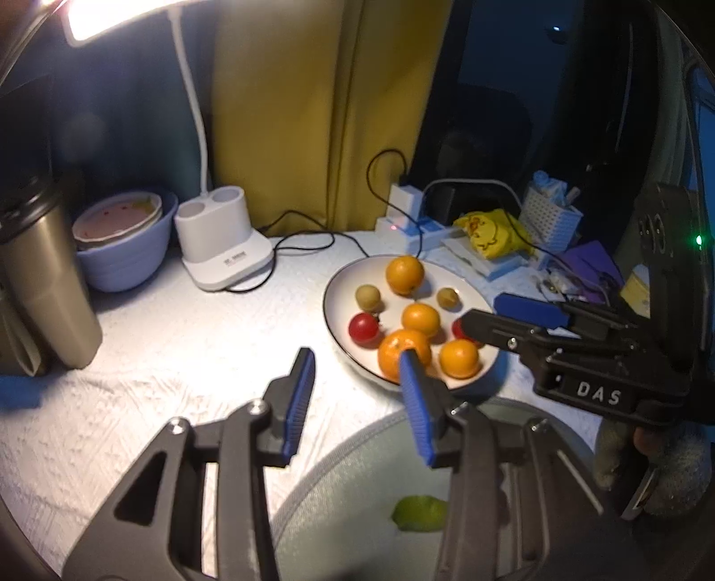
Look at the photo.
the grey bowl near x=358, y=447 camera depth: 17 cm
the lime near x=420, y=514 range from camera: 13 cm
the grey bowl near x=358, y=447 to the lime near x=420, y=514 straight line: 7 cm
